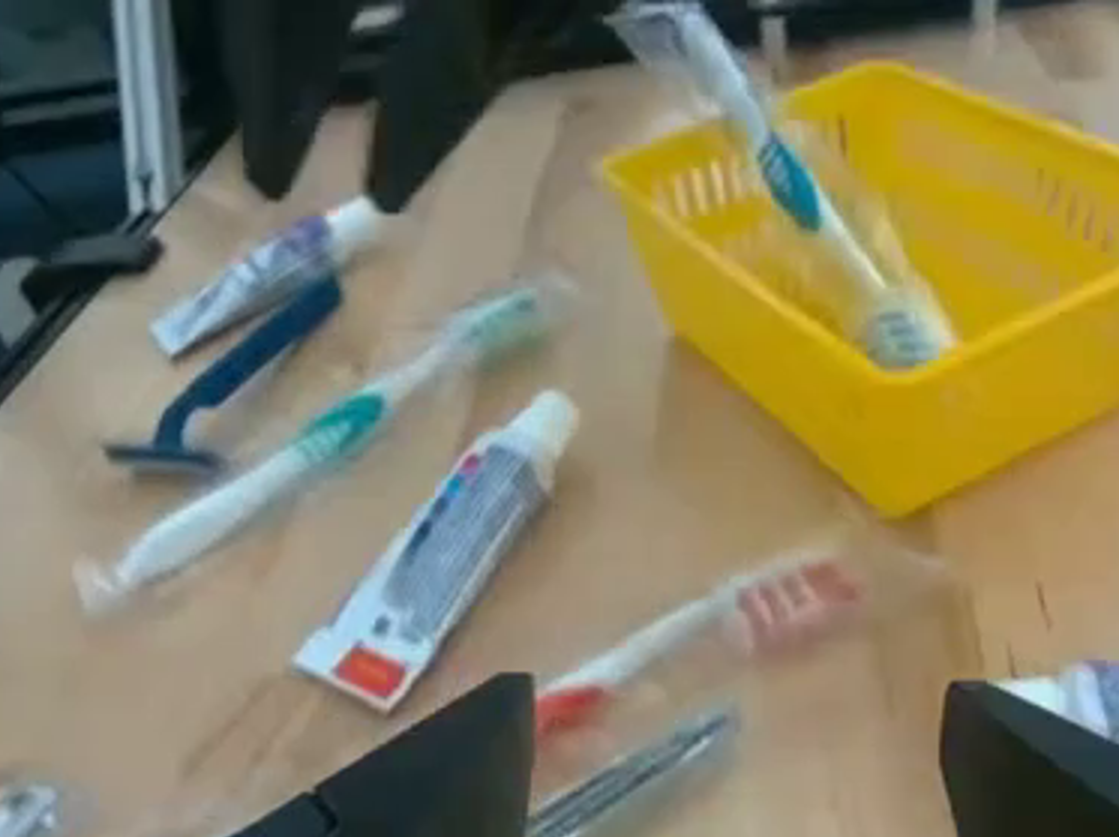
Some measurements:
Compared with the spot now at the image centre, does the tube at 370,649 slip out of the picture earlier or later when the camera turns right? Earlier.
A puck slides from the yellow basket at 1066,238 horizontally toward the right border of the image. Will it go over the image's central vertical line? No.
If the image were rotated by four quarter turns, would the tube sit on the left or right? Left.
